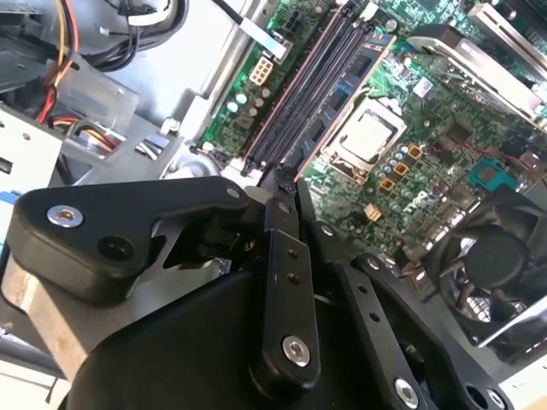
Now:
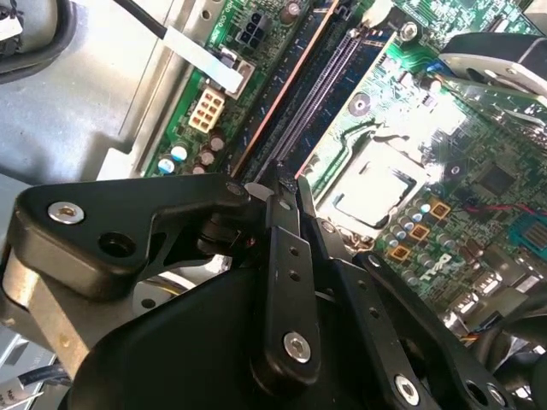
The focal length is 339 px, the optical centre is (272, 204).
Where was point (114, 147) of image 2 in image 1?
[197, 97]
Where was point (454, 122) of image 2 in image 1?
[424, 88]
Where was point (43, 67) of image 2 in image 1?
[162, 42]
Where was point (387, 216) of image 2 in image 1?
[377, 154]
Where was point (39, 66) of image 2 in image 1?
[161, 41]
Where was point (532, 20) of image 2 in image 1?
[473, 20]
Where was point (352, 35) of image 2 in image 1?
[354, 26]
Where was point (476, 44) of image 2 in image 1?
[423, 30]
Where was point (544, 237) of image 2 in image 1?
[491, 175]
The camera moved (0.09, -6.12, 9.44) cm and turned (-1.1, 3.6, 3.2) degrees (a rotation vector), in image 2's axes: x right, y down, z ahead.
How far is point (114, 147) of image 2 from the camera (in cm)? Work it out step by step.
Match in image 1: (197, 97)
Lens distortion: small
Without the rotation = (197, 97) rotated by (1.1, -3.6, -3.2) degrees = (168, 93)
Parallax in x = 168 − 114 = 54 px
Pixels from centre = 168 − 272 = -104 px
Depth = (focal length × move right − pixels from centre × move ahead) ÷ parallax = (339 × 0.09 − (-104) × 9.44) ÷ 54 = (30.51 − (-981.76)) ÷ 54 = 1012.27 ÷ 54 = 18.7 cm
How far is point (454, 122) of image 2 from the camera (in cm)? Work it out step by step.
Match in image 1: (424, 88)
Lens distortion: small
Without the rotation = (424, 88) rotated by (1.1, -3.6, -3.2) degrees = (393, 76)
Parallax in x = 393 − 454 = -61 px
Pixels from centre = 393 − 272 = 121 px
Depth = (focal length × move right − pixels from centre × move ahead) ÷ parallax = (339 × 0.09 − 121 × 9.44) ÷ (-61) = (30.51 − 1142.24) ÷ (-61) = -1111.73 ÷ (-61) = 18.2 cm
